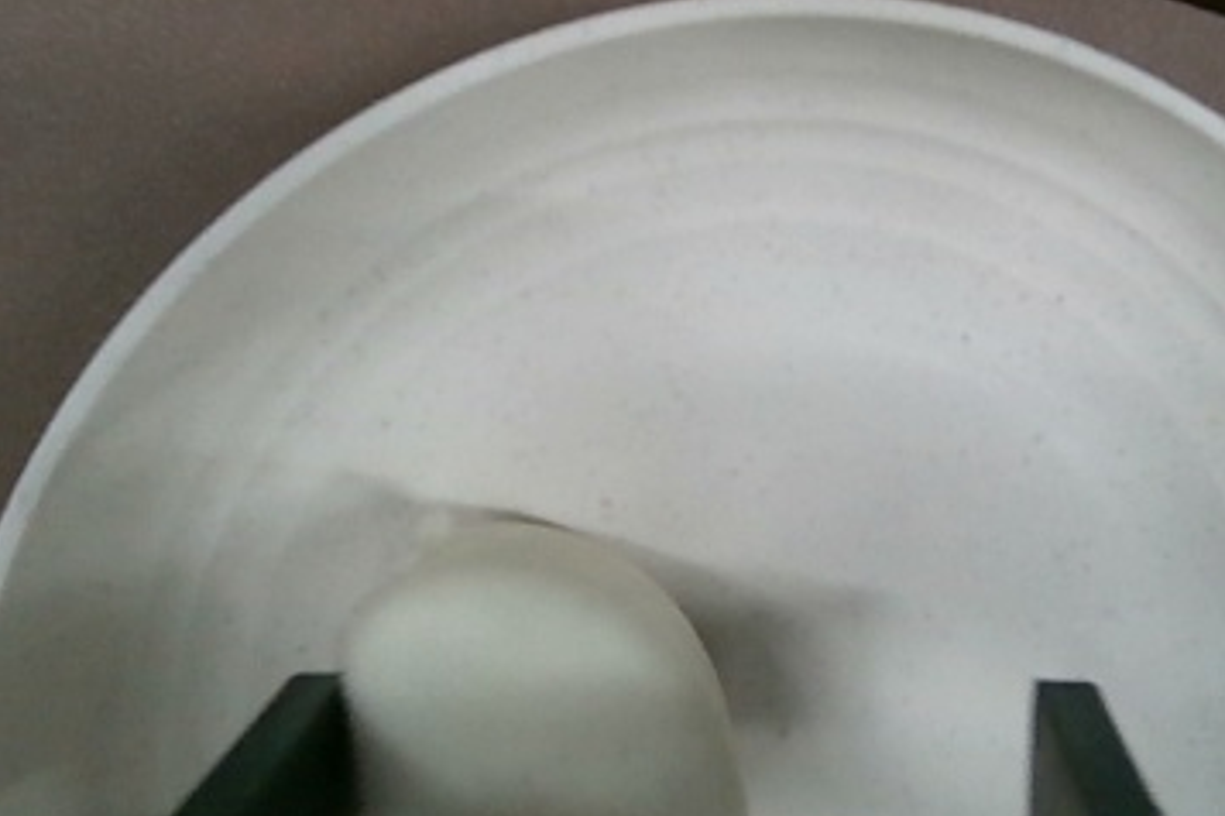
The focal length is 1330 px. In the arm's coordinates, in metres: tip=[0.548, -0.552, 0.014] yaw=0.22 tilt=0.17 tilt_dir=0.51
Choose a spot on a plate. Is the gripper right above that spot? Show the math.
Plate: at (1041, 327)
Spot straight below the gripper: (692, 774)
Gap right in the picture ≈ 0.050 m
Gap up in the picture ≈ 0.053 m
Picture right, in the arm's axes = (cos(yaw), sin(yaw)) = (cos(0.22), sin(0.22)) = (0.976, 0.218)
Picture up, in the arm's axes = (-sin(yaw), cos(yaw)) = (-0.218, 0.976)
Move = gap right × picture right + gap up × picture up = 0.050 × (0.976, 0.218) + 0.053 × (-0.218, 0.976) = (0.037, 0.063) m
New position = tip + move = (0.548, -0.552) + (0.037, 0.063) = (0.585, -0.489) m
Length of the move = √(0.037² + 0.063²) = 0.073 m
Lined up (within 0.02 m)? 0.073 ≥ 0.02, so no
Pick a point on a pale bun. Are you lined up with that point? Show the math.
Pale bun: at (543, 810)
Spot straight below the gripper: (692, 774)
Gap right in the picture ≈ -0.017 m
Gap up in the picture ≈ 0.007 m (measured in the arm's xy plane; from this camera angle, the point appears below the landing spot)
Picture right, in the arm's axes = (cos(yaw), sin(yaw)) = (cos(0.22), sin(0.22)) = (0.976, 0.218)
Picture up, in the arm's axes = (-sin(yaw), cos(yaw)) = (-0.218, 0.976)
Move = gap right × picture right + gap up × picture up = -0.017 × (0.976, 0.218) + 0.007 × (-0.218, 0.976) = (-0.018, 0.003) m
New position = tip + move = (0.548, -0.552) + (-0.018, 0.003) = (0.530, -0.549) m
Length of the move = √((-0.018)² + 0.003²) = 0.018 m
Lined up (within 0.02 m)? 0.018 < 0.02, so yes
